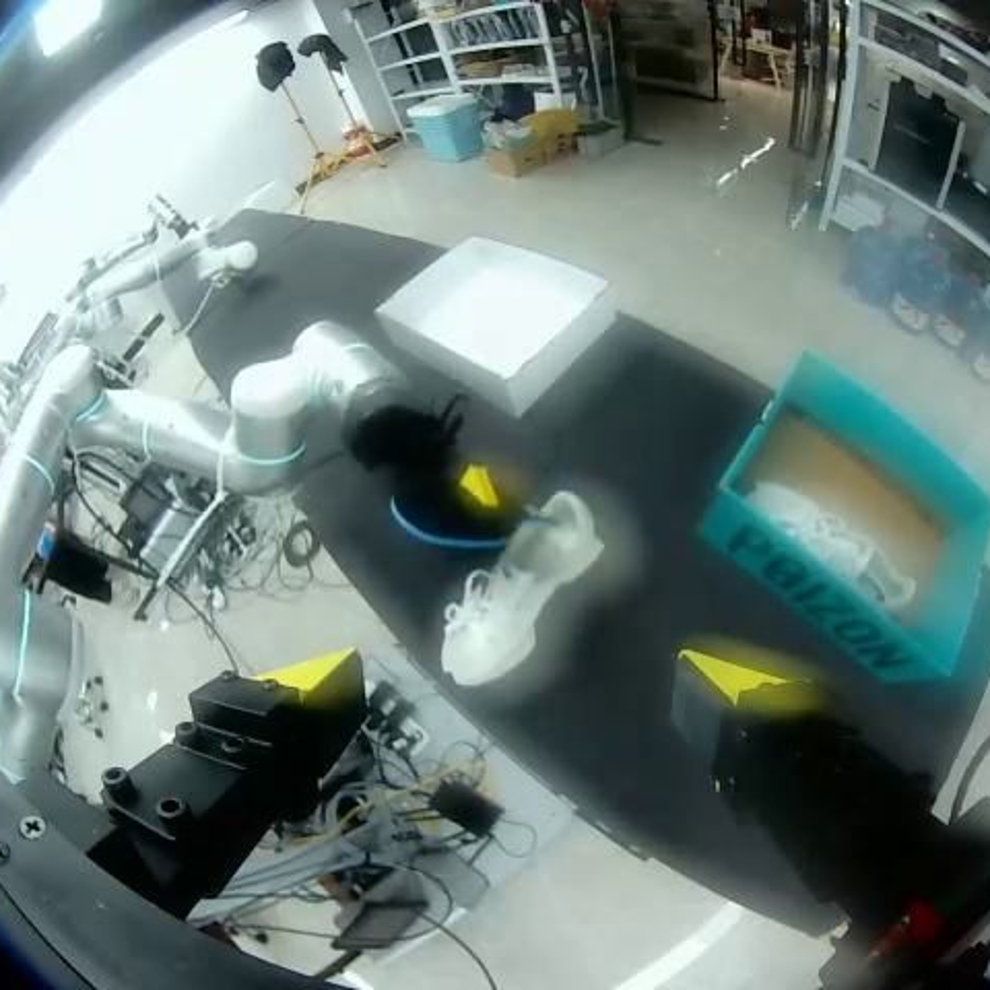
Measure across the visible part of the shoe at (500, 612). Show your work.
True size ≈ 27.7 cm
Endpoints: (444, 669), (593, 520)
Size in pixels = √((593 − 444)² + (669 − 520)²) = 211 px
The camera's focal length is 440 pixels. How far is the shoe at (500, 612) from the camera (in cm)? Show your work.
Depth = focal length × true size ÷ size in pixels = 440 × 27.7 ÷ 211 = 57.8 cm
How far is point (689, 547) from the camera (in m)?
0.59
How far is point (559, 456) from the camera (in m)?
0.69
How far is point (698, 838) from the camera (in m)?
0.42
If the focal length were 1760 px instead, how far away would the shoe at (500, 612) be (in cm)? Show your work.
Depth = focal length × true size ÷ size in pixels = 1760 × 27.7 ÷ 211 = 231.1 cm
